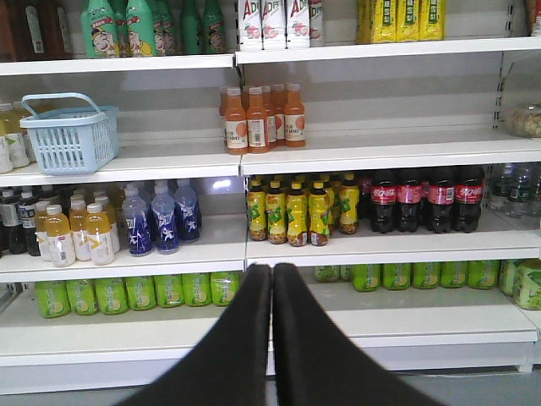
1. Say the depth of the coke bottles located at 417,198. Tell me briefly.
Looks like 1.33 metres.
2. Give me the depth of the point at 280,85. Tell me briefly.
That's 1.36 metres.
3. Tell me the distance between the camera and the point at 178,50. Tell me briefly.
Looks like 1.36 metres.
4. please estimate depth for the point at 133,25
Tell me briefly.
1.08 metres, roughly.
5. If I'm looking through this camera, how far away is the point at 129,390? Tell me briefly.
Maybe 1.33 metres.
6. From where this photo was taken, how far away is the point at 49,224? Tell me briefly.
1.22 metres.
